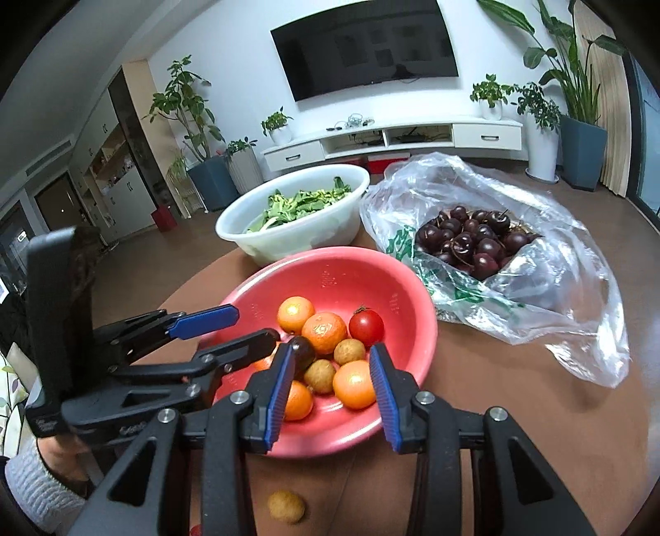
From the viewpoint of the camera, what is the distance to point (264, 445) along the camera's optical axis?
0.064 metres

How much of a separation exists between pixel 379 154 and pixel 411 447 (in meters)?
2.043

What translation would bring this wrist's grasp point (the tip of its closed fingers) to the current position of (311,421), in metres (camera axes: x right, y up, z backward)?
(-0.017, -0.071, -0.051)

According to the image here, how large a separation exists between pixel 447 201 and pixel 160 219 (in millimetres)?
3277

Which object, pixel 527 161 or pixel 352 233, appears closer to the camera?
pixel 352 233

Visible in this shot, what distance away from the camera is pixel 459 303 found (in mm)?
183

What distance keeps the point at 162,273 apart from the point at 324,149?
166.6cm

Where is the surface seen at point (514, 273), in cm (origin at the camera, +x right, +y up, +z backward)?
(15.9, 1.1, -17.8)

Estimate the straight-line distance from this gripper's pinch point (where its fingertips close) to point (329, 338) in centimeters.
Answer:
8.0

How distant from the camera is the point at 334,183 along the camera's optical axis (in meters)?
0.413

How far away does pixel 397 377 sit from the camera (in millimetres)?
92

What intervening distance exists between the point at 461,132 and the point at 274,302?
179.1 centimetres

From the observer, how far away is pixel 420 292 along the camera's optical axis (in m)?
0.180

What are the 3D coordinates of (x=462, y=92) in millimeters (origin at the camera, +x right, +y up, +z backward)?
(1024, 1505, -1338)

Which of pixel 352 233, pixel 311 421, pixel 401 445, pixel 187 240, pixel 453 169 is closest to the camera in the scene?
pixel 401 445

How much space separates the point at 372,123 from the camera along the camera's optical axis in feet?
5.552

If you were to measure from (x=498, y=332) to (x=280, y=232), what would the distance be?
23.2 centimetres

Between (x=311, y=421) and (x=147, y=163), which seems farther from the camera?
(x=147, y=163)

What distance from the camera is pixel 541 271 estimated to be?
0.166m

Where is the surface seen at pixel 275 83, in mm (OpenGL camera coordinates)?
(-480, 1763, -1635)

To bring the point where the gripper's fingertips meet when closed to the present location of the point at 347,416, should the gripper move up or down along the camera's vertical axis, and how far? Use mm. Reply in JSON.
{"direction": "down", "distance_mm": 62}

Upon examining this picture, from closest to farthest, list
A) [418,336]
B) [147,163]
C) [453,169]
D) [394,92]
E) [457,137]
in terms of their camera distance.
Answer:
[418,336] → [453,169] → [457,137] → [394,92] → [147,163]

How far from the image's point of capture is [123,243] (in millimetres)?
3323

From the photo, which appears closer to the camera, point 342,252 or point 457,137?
point 342,252

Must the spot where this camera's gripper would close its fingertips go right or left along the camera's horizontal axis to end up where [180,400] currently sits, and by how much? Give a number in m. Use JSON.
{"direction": "left", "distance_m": 0.067}

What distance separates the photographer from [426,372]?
134mm

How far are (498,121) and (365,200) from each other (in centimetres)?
177.7
